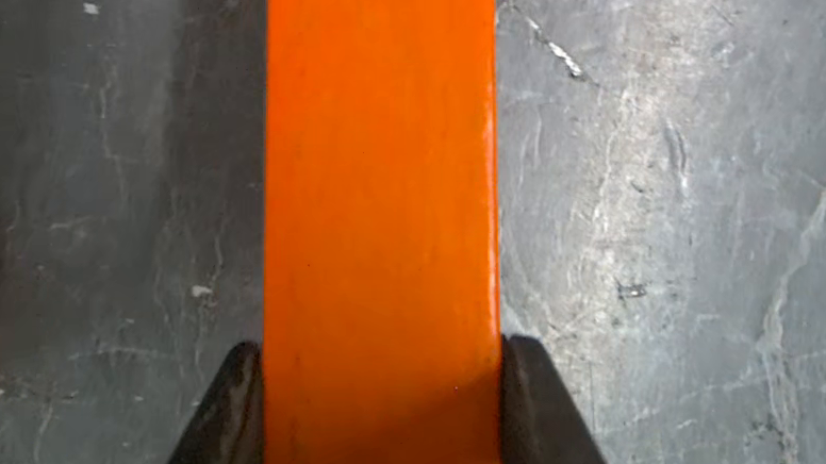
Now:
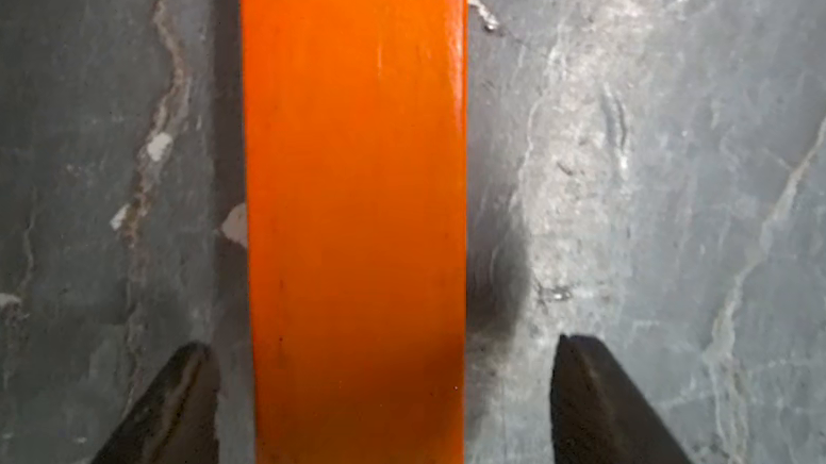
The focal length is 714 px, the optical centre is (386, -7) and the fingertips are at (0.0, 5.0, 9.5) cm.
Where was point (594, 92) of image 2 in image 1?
[658, 125]
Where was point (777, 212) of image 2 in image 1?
[813, 224]
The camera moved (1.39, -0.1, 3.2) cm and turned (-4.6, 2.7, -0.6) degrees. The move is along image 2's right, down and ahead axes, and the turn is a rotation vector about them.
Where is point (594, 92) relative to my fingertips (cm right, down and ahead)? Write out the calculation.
Same point in image 1: (658, 125)
Lens distortion: small, but non-square pixels can throw off triangulation
Depth: about 10.6 cm
Right of the camera = (x - centre x) * depth / focal length = (594 - 386) * 10.6 / 714 = 3.1 cm
Down from the camera = (y - centre y) * depth / focal length = (92 - (-7)) * 10.6 / 714 = 1.5 cm
From the fingertips = (right, down, depth) - fingertips = (3.1, 1.5, 10.6) - (0.0, 5.0, 9.5) = (3.1, -3.5, 1.1) cm
Between the fingers? no
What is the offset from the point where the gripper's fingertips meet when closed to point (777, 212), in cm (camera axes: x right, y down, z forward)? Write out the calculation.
Same point in image 1: (813, 224)
Lens distortion: small
Corrected for the turn = (813, 224) rotated by (4.6, -2.7, 0.6) degrees = (758, 161)
Parallax in y = 161 - 212 = -51 px
Pixels from centre = 161 - (-7) = 168 px
Depth = (focal length * move down - pixels from centre * move ahead) / parallax = (714 * (-0.1) - 168 * 3.2) / (-51) = (-71.4 - 537.6) / (-51) = -609 / (-51) = 11.9 cm
Right of the camera: about 6.5 cm
Down from the camera: about 3.4 cm
From the fingertips = (right, down, depth) - fingertips = (6.5, 3.4, 11.9) - (0.0, 5.0, 9.5) = (6.5, -1.6, 2.4) cm
Between the fingers? no
